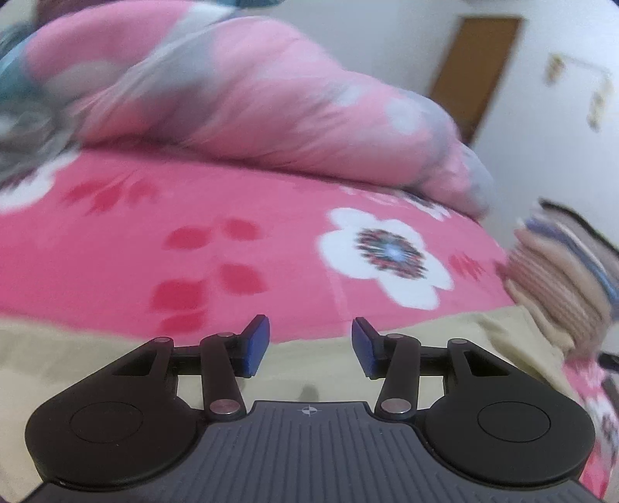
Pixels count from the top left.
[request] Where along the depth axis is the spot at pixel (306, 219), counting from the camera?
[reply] Maybe 411 mm.
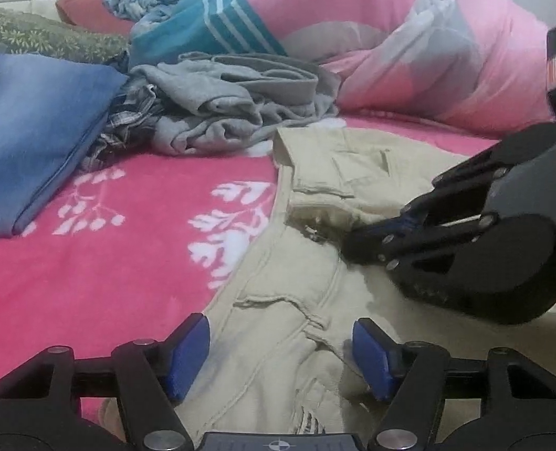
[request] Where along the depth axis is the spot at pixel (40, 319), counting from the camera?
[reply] Maybe 159 mm.
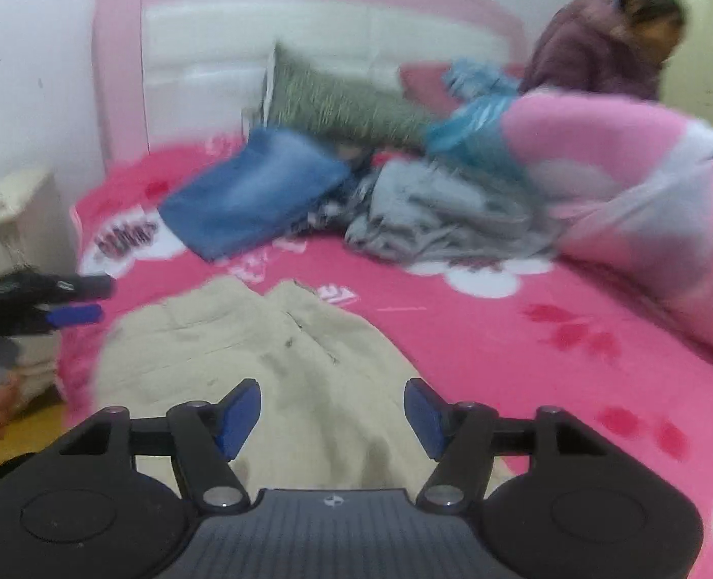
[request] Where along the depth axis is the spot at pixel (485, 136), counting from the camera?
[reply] Maybe 544 mm.
